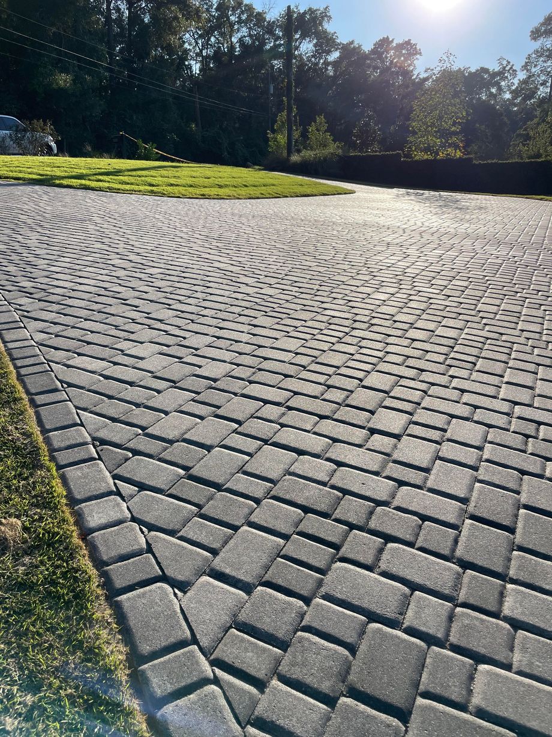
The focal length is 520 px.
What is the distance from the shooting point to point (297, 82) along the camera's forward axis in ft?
192

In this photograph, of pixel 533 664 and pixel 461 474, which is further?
pixel 461 474

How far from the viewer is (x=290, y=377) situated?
12.6 ft

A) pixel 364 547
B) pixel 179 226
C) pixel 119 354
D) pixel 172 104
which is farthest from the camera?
pixel 172 104

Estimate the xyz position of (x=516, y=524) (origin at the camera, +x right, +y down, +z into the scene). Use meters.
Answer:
(1.14, 0.74, 2.48)

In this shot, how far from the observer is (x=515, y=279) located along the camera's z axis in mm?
6996

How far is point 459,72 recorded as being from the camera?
92.8 feet

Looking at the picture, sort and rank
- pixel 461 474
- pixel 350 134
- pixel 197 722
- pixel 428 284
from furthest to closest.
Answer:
pixel 350 134, pixel 428 284, pixel 461 474, pixel 197 722

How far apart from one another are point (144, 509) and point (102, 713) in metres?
0.97

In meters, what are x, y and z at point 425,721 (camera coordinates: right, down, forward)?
(0.47, 1.11, 1.64)

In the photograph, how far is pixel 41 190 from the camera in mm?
13438

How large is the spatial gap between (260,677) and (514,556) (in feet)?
4.07

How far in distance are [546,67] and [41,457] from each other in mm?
72964

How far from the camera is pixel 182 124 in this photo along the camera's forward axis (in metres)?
48.5

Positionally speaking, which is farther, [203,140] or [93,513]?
[203,140]

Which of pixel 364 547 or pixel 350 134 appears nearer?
pixel 364 547

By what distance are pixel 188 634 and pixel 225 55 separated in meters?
64.0

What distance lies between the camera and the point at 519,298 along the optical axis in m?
6.12

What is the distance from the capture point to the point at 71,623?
1.86 meters

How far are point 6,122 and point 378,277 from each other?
20040mm

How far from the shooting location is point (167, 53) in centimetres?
4647

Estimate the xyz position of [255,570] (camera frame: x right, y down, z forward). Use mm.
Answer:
(-83, 835, 2164)

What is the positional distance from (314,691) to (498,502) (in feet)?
4.58
